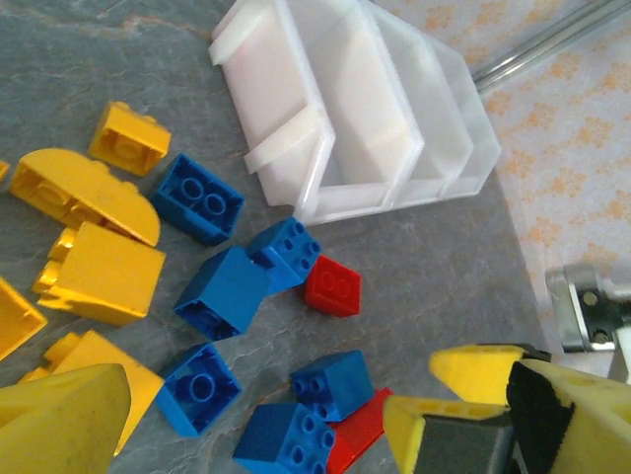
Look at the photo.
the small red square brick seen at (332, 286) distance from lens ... 27.7 centimeters.
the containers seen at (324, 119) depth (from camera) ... 23.5 centimeters.
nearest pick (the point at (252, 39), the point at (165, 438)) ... The point at (165, 438).
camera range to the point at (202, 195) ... 23.7 centimeters.
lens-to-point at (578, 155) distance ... 67.4 centimeters.
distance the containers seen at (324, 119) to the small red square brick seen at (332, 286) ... 11.4 centimeters.
